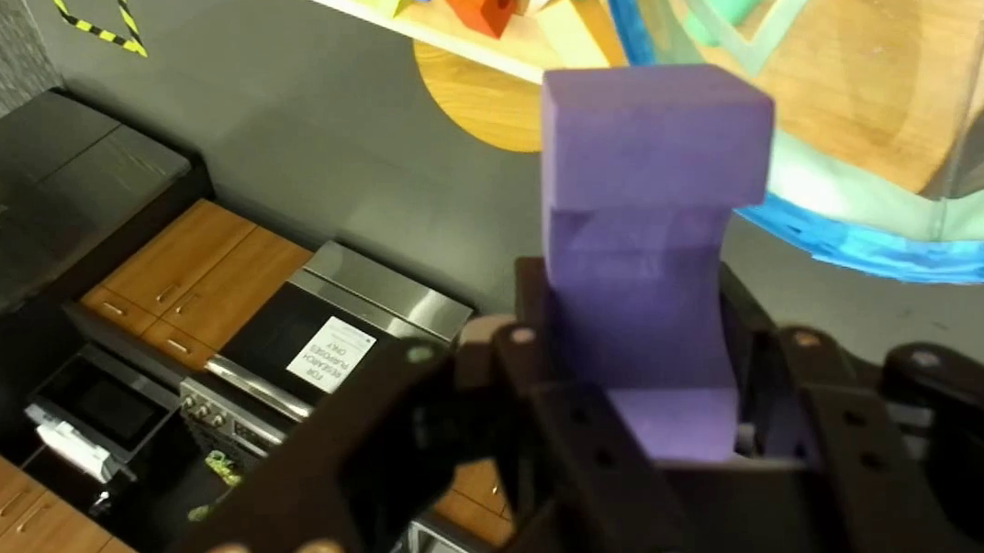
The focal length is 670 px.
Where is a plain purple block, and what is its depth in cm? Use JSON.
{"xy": [656, 132], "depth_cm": 12.0}
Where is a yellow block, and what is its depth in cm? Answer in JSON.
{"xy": [575, 22], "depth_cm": 57.2}
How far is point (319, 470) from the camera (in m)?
0.090
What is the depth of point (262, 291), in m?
2.850
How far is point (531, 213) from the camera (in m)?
2.330
